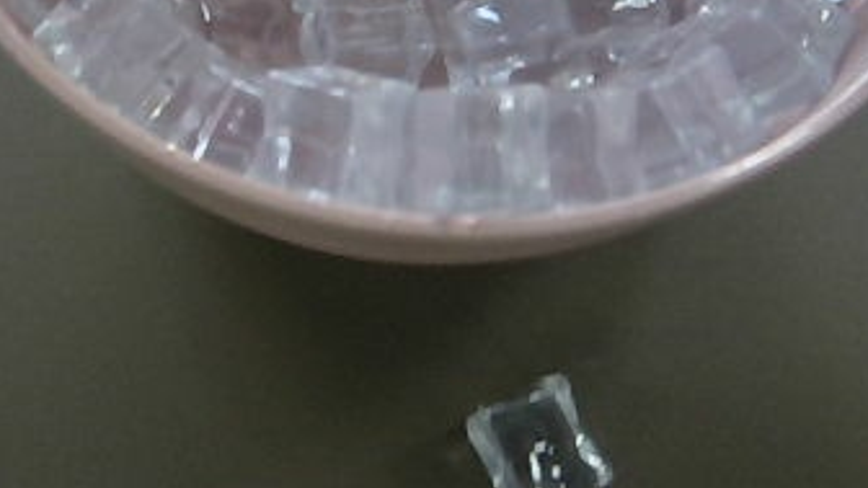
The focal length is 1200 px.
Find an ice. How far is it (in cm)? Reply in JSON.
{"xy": [543, 463], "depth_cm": 24.6}
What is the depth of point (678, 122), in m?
0.198
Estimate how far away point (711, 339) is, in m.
0.260
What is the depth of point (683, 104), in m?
0.200
